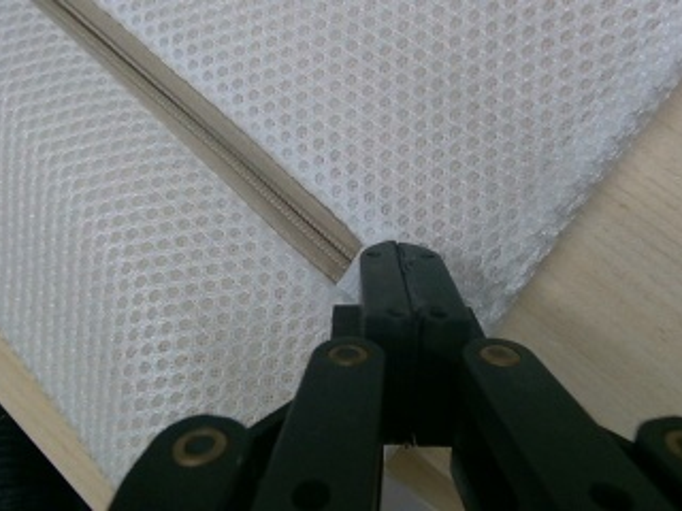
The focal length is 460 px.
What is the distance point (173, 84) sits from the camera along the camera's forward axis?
0.130 m

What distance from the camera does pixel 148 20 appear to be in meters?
0.133

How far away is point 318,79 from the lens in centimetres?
12.0

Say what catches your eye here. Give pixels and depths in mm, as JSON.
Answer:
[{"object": "zipper", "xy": [205, 150], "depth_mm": 126}]

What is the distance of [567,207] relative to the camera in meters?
0.103

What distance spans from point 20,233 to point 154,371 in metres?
0.060

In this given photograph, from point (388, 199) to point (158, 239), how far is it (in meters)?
0.065

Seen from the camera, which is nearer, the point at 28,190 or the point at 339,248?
the point at 339,248

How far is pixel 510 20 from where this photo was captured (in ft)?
0.355

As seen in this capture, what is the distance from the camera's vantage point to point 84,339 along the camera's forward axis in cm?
13.1

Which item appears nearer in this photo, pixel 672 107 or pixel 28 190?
pixel 672 107

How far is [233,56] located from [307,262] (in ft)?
0.200

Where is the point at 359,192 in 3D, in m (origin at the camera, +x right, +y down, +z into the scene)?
(0.004, -0.015, 0.111)

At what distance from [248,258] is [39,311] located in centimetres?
6.6

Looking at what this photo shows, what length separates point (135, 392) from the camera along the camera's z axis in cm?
12.3

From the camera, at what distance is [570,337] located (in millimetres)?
103

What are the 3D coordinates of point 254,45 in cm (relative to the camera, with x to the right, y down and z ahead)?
(-2.3, -5.6, 12.5)
